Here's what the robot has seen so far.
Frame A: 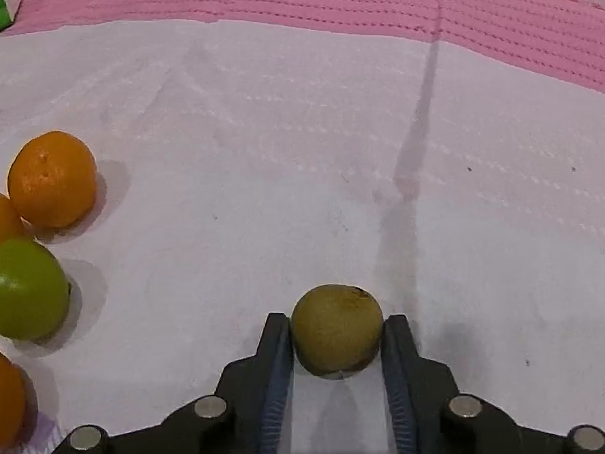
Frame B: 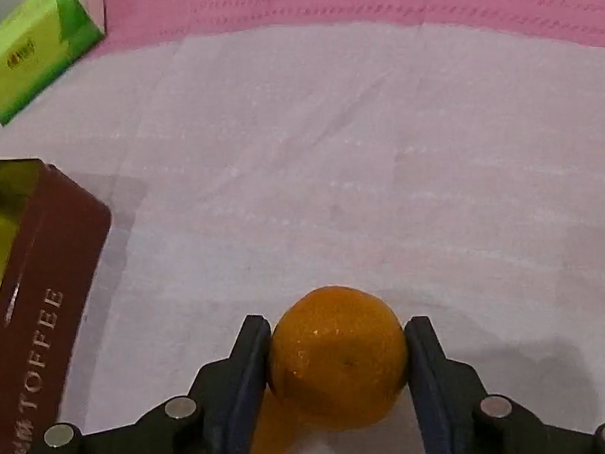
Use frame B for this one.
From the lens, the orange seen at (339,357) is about 3.8 in away.
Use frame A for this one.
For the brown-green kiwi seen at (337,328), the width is 1.0 in.
